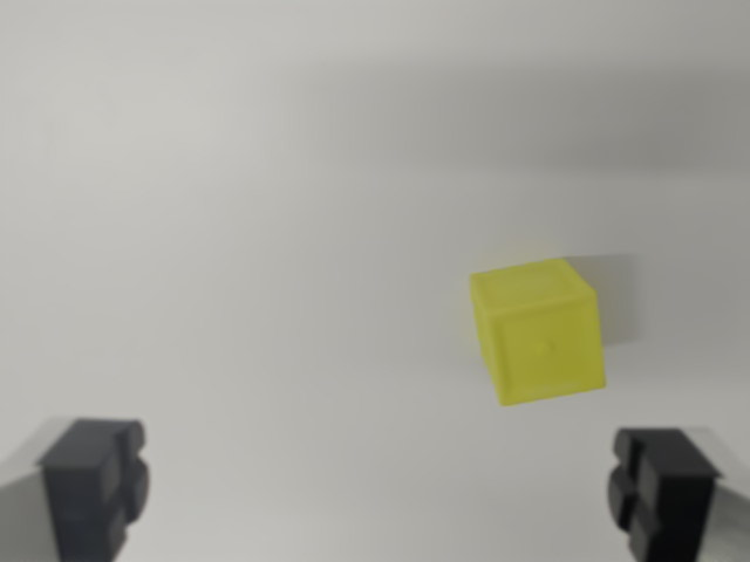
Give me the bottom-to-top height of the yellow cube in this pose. Approx. 2.1 in.
